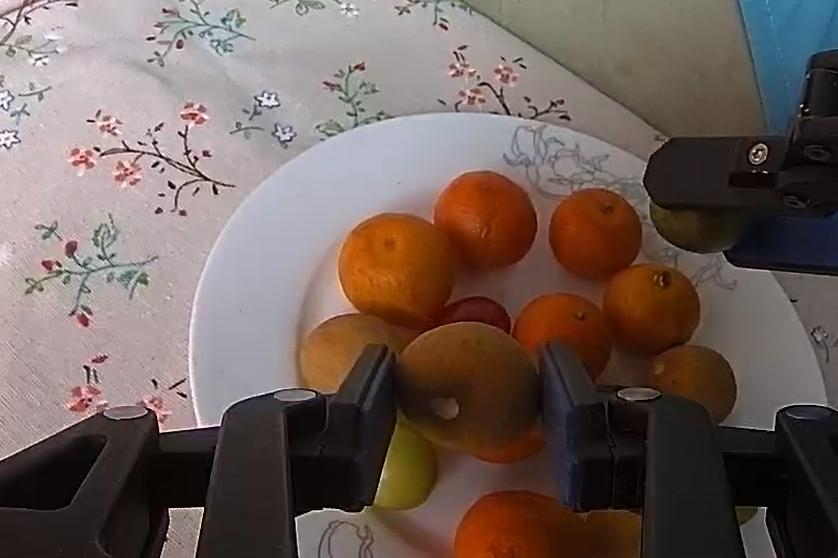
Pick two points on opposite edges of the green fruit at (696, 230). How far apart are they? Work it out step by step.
Real size: about 2.3 cm
Endpoints: (653, 227), (741, 234)
Apparent size = sqrt((741 - 653)^2 + (234 - 227)^2) = 88 px
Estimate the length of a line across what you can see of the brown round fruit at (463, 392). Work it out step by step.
Real size: about 2.5 cm
Endpoints: (423, 433), (515, 341)
Apparent size = sqrt((515 - 423)^2 + (433 - 341)^2) = 130 px
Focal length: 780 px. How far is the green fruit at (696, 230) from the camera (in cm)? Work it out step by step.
Depth = focal length * real size / apparent size = 780 * 2.3 / 88 = 20.4 cm
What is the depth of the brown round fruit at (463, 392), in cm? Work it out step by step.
Depth = focal length * real size / apparent size = 780 * 2.5 / 130 = 15.0 cm
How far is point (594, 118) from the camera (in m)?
0.325
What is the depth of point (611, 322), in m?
0.235
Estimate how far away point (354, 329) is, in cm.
20.0
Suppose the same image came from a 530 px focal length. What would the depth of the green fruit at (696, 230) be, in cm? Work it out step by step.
Depth = focal length * real size / apparent size = 530 * 2.3 / 88 = 13.9 cm
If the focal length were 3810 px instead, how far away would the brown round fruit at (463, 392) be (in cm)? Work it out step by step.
Depth = focal length * real size / apparent size = 3810 * 2.5 / 130 = 73.3 cm
